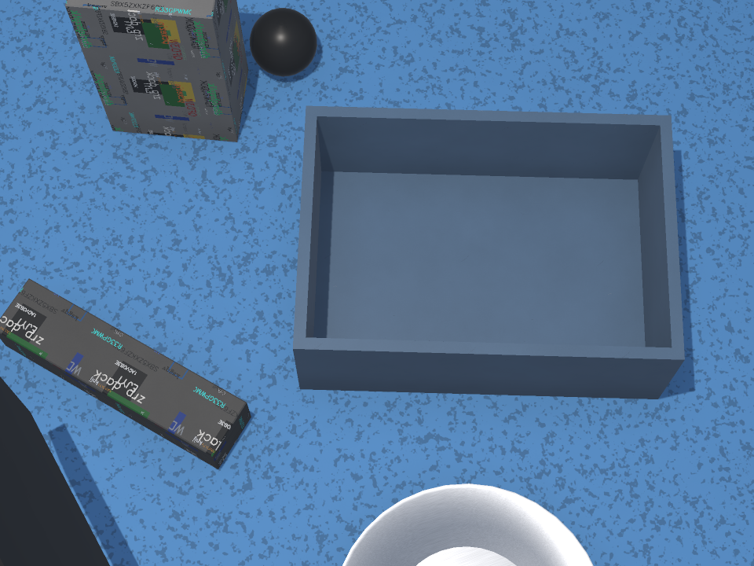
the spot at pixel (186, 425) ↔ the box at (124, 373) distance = 2.2 inches
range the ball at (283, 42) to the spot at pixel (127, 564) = 15.4 inches
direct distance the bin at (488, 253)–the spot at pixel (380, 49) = 7.5 inches
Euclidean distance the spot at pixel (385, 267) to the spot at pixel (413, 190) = 2.6 inches
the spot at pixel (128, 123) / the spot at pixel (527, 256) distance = 12.3 inches
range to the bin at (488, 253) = 39.3 inches
